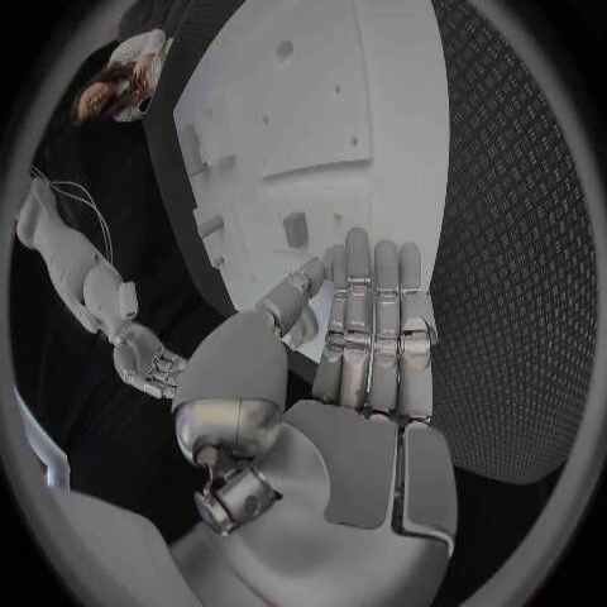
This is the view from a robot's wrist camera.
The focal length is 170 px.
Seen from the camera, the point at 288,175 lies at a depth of 13.8 centimeters.
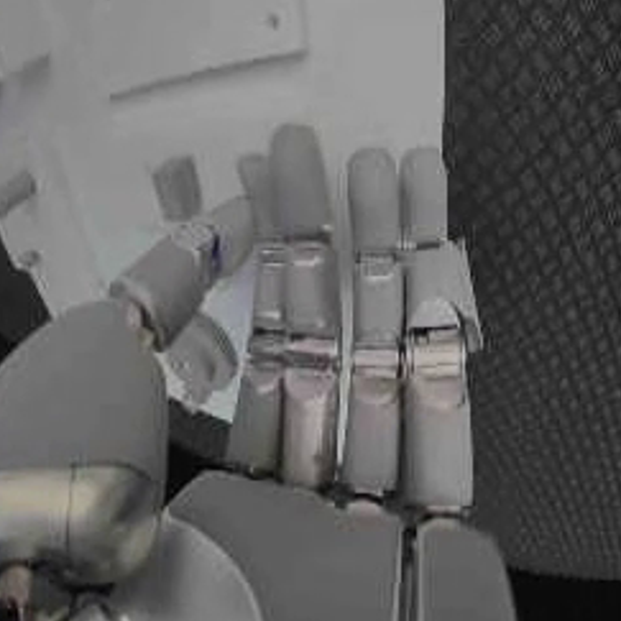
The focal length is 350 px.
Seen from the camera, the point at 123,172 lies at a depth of 16.6 centimeters.
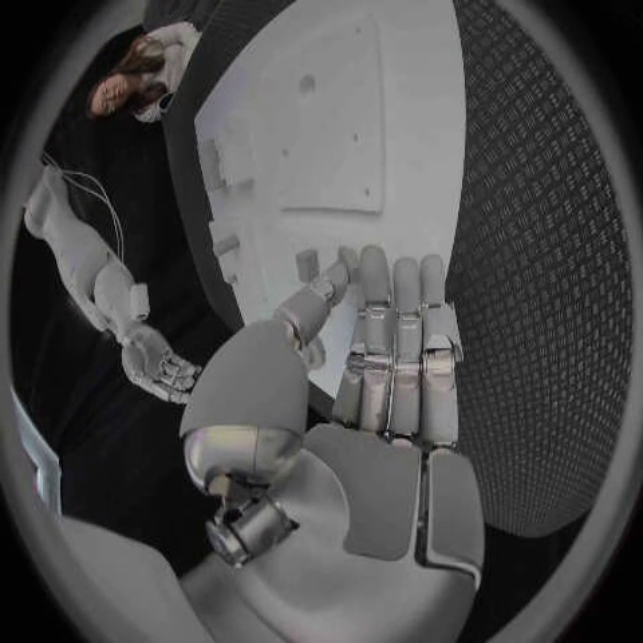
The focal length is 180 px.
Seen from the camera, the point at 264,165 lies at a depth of 15.4 centimeters.
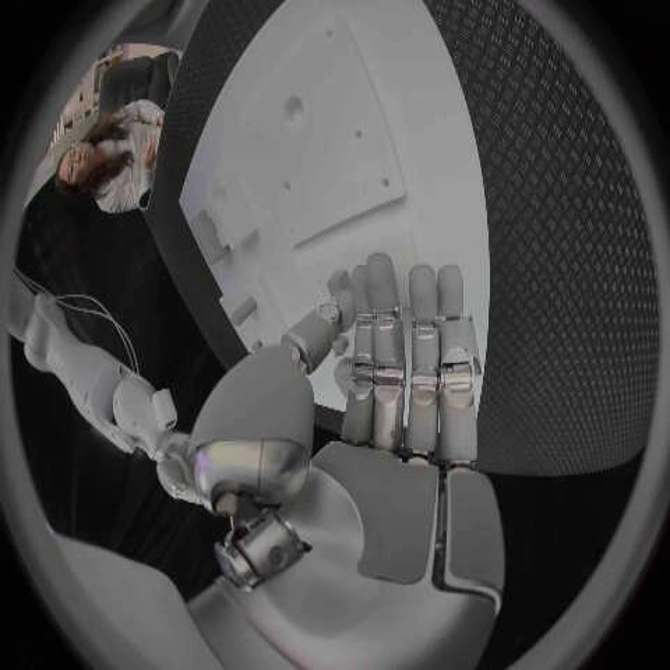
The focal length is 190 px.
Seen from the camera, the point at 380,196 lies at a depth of 10.8 centimeters.
